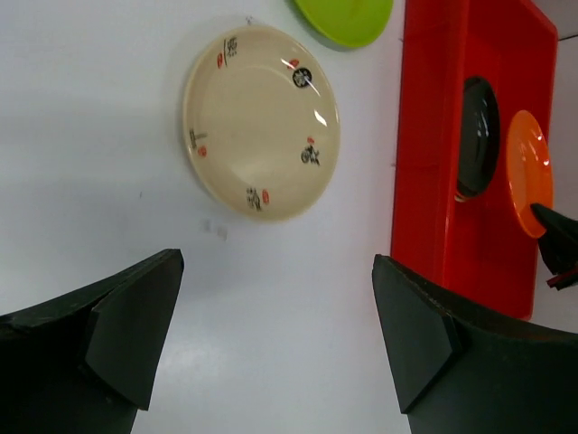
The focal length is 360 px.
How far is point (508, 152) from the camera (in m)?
0.407
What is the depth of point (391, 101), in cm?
40.3
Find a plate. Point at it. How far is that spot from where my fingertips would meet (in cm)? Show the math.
Where the fingertips would meet: at (274, 260), depth ≈ 14.9 cm
Plate: at (262, 119), depth ≈ 29.1 cm
Ahead = object depth − fingertip depth = 29.1 − 14.9 = 14.2 cm
Right of the fingertips ≈ -1.6 cm
Down from the fingertips ≈ -9.9 cm
Distance = √(ahead² + right² + down²) = √(14.2² + (-1.6)² + (-9.9)²) = 17.4 cm
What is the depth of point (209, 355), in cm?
28.2
